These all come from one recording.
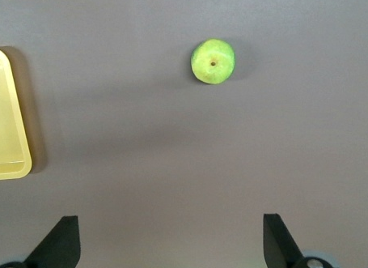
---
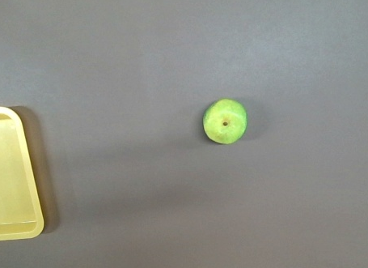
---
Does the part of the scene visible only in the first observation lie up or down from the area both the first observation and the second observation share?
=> Down.
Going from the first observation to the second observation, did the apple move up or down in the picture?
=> Down.
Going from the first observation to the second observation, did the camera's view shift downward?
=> No.
